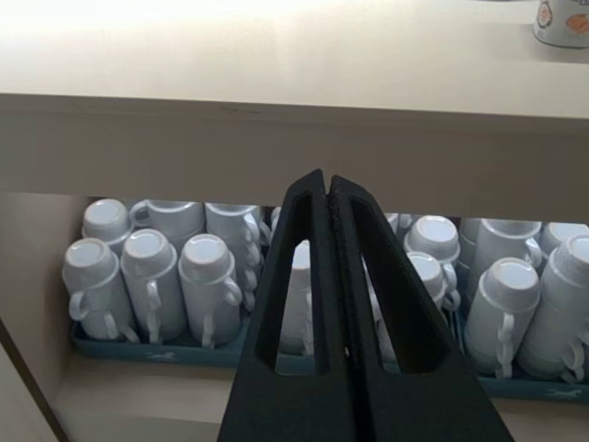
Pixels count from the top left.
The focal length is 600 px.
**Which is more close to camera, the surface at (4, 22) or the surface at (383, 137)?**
The surface at (383, 137).

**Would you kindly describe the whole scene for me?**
A dark gripper points toward a pale counter with an open shelf beneath it. Many white mugs are stacked upside down on the shelf, in blue-green tray-like holders. Part of a white container with a printed design is visible on the counter at the top right.

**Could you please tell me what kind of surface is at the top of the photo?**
It is a smooth, pale cream or beige countertop.

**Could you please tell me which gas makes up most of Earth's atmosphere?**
Nitrogen

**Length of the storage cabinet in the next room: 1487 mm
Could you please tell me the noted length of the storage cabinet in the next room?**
The storage cabinet in the next room is noted as 1487 mm long.

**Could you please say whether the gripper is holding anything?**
The gripper does not appear to be holding anything, as its fingers are together with no object visible between them.

